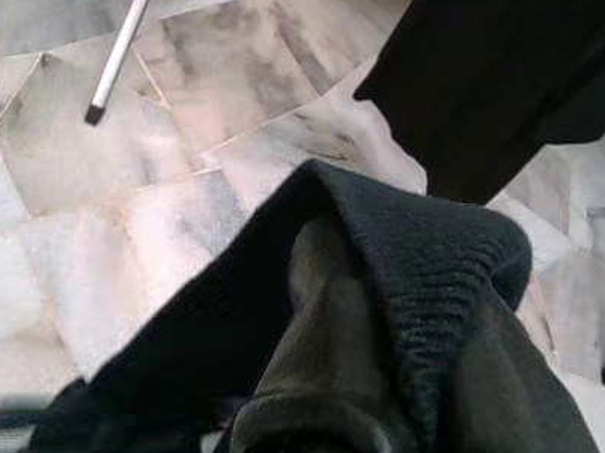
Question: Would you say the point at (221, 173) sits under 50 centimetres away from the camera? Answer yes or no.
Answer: No.

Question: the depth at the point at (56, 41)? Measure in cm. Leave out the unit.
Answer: 106.2

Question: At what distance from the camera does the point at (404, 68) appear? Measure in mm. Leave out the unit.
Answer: 1070

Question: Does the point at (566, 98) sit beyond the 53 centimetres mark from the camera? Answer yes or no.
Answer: Yes.

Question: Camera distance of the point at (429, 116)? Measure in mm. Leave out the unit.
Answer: 1063

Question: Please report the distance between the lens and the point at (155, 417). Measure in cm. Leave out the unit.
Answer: 15.0

